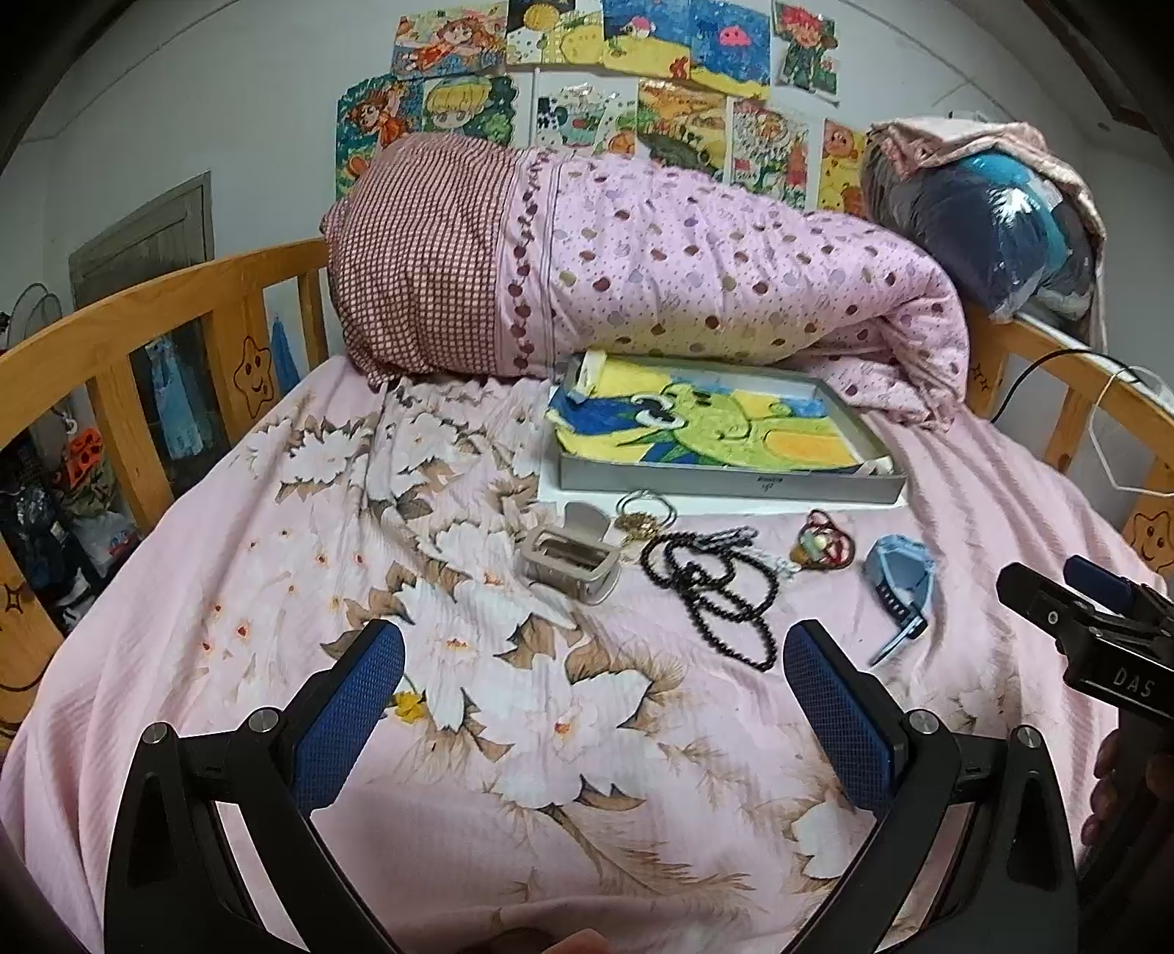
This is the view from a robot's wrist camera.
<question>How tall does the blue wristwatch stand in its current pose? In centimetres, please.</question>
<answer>3.5 centimeters</answer>
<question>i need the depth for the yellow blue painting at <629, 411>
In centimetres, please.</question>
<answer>50.3 centimeters</answer>
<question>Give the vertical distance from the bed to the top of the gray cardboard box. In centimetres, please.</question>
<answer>3.7 centimeters</answer>
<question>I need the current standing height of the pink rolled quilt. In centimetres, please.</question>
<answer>31.7 centimeters</answer>
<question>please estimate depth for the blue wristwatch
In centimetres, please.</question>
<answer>28.4 centimeters</answer>
